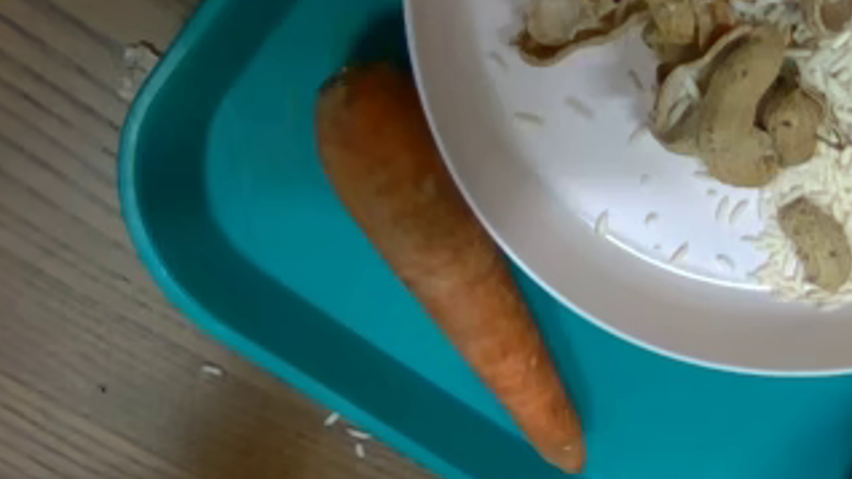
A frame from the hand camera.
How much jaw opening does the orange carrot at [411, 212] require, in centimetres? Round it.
2 cm
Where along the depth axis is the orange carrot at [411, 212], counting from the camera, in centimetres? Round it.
18 cm
